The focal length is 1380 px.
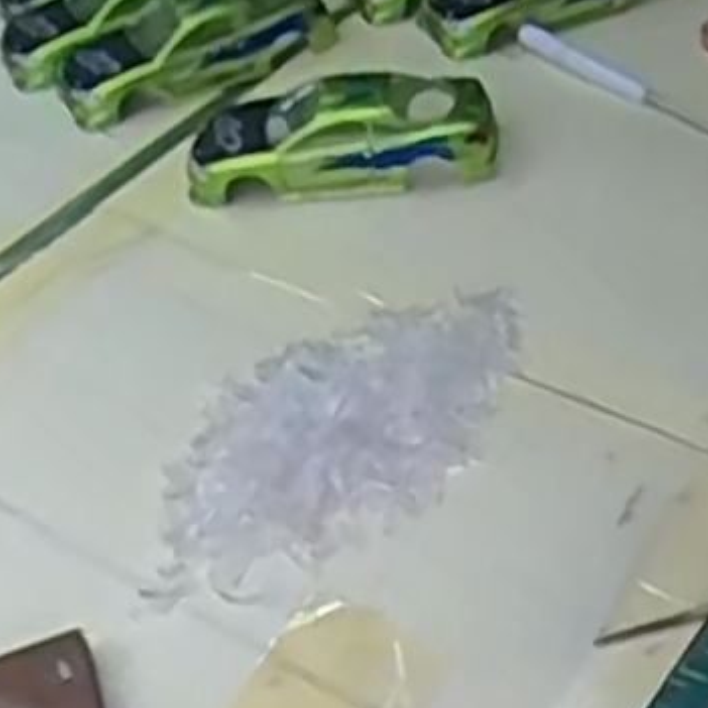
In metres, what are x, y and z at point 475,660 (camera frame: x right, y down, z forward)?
(0.035, 0.088, 0.391)

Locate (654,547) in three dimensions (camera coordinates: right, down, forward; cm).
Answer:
(9.1, 5.9, 41.1)

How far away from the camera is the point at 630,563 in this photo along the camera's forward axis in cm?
40.8

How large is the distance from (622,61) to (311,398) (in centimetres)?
23.7

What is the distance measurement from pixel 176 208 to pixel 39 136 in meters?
0.108

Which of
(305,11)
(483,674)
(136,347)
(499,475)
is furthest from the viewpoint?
(305,11)

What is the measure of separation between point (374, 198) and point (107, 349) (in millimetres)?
126

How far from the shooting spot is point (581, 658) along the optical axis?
385 mm

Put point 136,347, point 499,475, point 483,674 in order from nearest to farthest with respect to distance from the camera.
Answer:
1. point 483,674
2. point 499,475
3. point 136,347

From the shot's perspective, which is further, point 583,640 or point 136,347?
point 136,347

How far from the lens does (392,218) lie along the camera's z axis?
0.556 meters

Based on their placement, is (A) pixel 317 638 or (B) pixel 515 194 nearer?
(A) pixel 317 638

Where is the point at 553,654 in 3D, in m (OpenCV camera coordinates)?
(0.057, 0.086, 0.387)

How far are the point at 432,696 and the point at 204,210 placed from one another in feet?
0.819

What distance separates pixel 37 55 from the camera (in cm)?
65.0

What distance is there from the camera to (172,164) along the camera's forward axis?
583 millimetres

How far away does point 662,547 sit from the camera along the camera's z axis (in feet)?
1.349

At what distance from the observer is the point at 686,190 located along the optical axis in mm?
548

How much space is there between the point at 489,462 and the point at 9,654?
155mm

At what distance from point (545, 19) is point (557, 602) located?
1.066ft

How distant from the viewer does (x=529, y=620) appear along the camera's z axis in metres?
0.398

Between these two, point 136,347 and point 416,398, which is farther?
point 136,347

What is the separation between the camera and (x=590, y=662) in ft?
1.259
